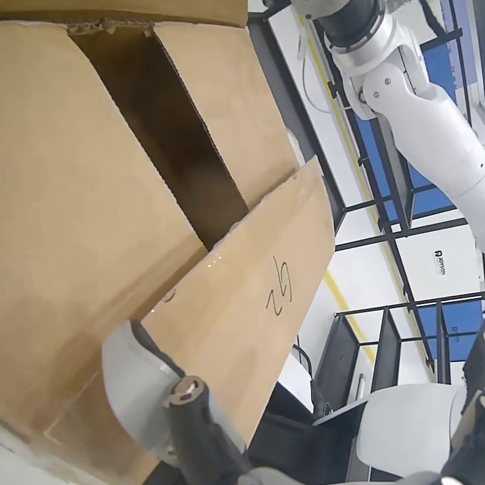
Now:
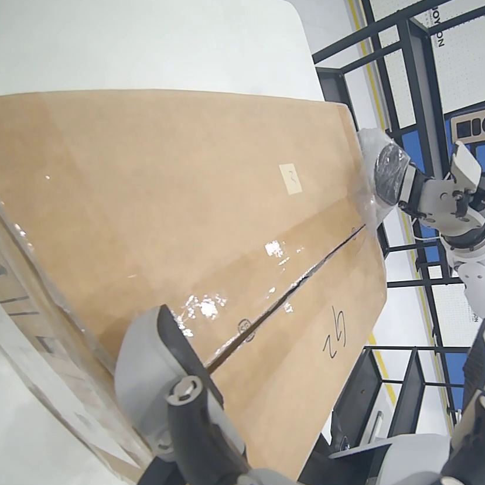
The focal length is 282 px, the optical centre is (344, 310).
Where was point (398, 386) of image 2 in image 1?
[375, 347]
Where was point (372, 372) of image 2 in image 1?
[348, 337]
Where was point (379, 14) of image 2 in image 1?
out of view
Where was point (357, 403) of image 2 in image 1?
[338, 370]
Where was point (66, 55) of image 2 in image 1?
out of view
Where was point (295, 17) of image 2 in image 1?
out of view
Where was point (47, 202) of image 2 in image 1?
out of view
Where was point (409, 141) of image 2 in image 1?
hidden
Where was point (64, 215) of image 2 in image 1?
out of view
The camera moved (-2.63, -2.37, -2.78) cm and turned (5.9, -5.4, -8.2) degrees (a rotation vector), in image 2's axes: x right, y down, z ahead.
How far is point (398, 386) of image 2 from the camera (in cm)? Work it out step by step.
Same point in image 1: (375, 347)
Lens distortion: small
Without the rotation = (375, 347) rotated by (-5.9, 5.4, 8.2) degrees = (395, 384)
Disparity in x = 395 - 398 = -3 px, too small to triangulate
Estimated depth: about 243.7 cm
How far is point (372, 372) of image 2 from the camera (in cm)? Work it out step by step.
Same point in image 1: (348, 337)
Lens distortion: small
Without the rotation = (348, 337) rotated by (-5.9, 5.4, 8.2) degrees = (369, 369)
Disparity in x = 369 - 372 = -3 px, too small to triangulate
Estimated depth: about 200.4 cm
